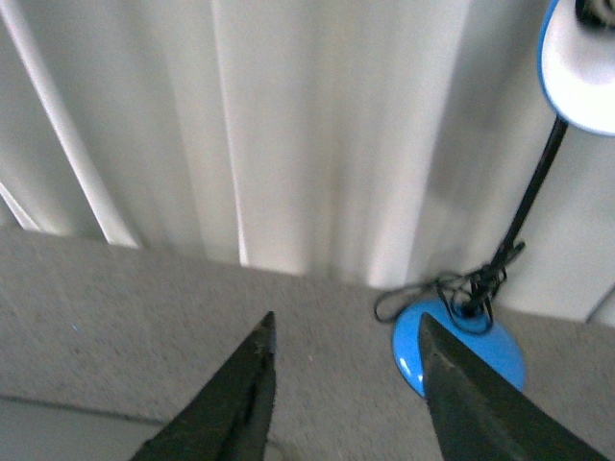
If a function returns true when its first argument is farther from the camera, does `check(the blue desk lamp at (578, 36), the blue disc at (496, 346))` return true?
(A) no
(B) yes
Answer: A
If the blue disc at (496, 346) were pushed directly toward the centre of the photo, which way would it move in the image, right or left?
(A) right
(B) left
Answer: B
Flicking between left and right images of a stereo camera here, which would appear to jump less: the blue desk lamp at (578, 36) or the blue disc at (496, 346)?
(A) the blue desk lamp
(B) the blue disc
Answer: B
